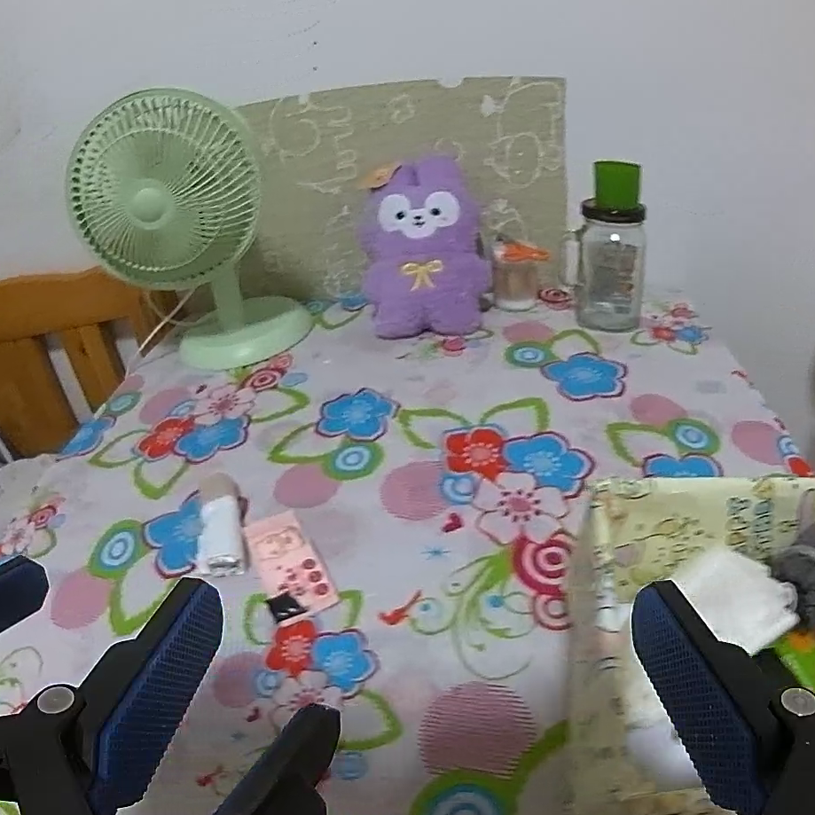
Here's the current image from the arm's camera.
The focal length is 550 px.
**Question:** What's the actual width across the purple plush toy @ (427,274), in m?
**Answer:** 0.126

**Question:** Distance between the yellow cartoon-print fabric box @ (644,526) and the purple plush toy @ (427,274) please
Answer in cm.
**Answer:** 40.1

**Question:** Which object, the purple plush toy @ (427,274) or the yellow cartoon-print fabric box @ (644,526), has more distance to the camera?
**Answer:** purple plush toy

